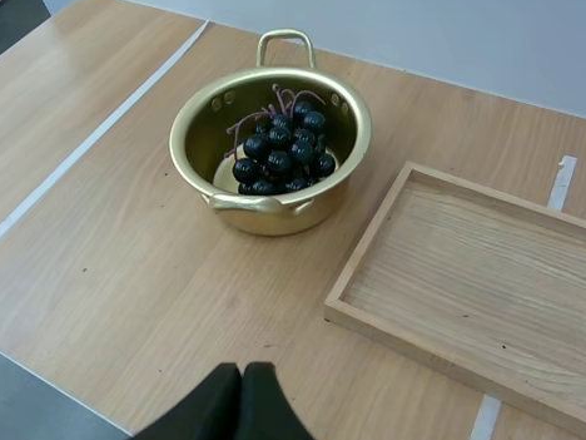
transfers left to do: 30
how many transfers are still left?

there are 30 transfers left to do.

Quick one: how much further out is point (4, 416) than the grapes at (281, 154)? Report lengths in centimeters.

From the viewpoint, point (4, 416) is farther than the grapes at (281, 154) by approximately 68.2 cm.

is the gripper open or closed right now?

it looks closed

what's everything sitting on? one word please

table

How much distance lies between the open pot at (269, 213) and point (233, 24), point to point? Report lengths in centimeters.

Taking depth into account, the open pot at (269, 213) and point (233, 24) are 37.0 cm apart.

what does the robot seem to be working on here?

it looks like it's moving fruit between a pot and a tray.

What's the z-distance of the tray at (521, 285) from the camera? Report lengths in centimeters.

The tray at (521, 285) appears at a camera distance of 36.4 cm.

